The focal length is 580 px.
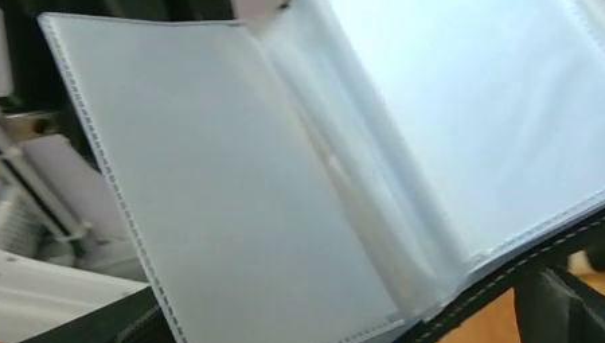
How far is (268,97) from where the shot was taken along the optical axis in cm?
14.8

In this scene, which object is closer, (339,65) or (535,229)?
(535,229)

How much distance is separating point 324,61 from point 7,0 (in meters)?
0.116

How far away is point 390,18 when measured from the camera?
0.142 meters

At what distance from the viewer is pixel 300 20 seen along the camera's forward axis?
159 millimetres

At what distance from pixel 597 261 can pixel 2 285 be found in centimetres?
51.4

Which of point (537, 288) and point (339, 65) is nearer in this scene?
point (537, 288)

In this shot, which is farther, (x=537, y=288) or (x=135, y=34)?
(x=135, y=34)

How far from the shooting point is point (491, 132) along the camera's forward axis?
12.2cm

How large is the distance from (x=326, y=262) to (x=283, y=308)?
0.051 ft

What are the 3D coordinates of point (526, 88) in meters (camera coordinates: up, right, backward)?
(0.019, 0.050, -0.123)

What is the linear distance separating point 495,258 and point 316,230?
40 millimetres

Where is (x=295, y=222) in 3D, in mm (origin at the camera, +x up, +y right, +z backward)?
(-11, -1, -129)

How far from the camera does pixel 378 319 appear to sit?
4.89 inches

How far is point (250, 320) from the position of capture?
112 mm

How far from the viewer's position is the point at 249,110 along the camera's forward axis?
143mm

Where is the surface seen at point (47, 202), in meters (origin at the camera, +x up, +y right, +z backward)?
(-0.039, -0.307, -0.769)

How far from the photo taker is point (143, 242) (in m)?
0.111

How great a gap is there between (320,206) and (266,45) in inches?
2.02

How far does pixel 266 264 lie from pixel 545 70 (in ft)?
0.241

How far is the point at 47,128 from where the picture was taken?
0.223 m
